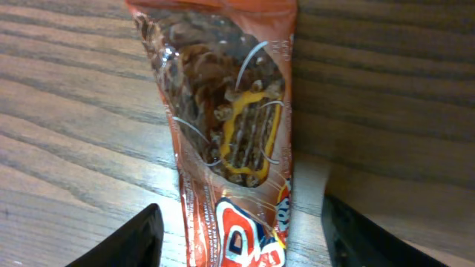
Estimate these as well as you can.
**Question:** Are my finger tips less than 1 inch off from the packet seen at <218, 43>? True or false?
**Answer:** False.

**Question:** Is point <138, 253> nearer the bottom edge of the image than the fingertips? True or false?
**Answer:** True.

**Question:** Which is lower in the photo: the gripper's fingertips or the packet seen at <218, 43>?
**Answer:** The gripper's fingertips.

